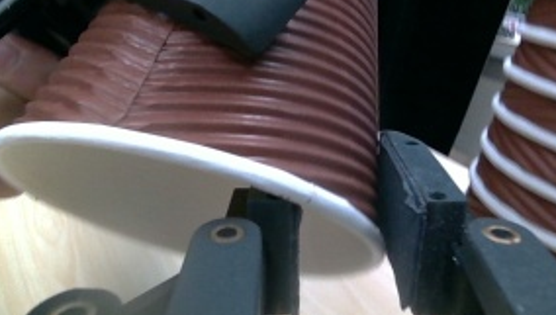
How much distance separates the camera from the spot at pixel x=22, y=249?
About 356 millimetres
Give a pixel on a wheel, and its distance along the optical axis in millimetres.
No wheel in view, so I can't say.
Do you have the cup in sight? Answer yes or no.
Yes
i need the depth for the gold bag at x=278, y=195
The camera can't see the gold bag from here.
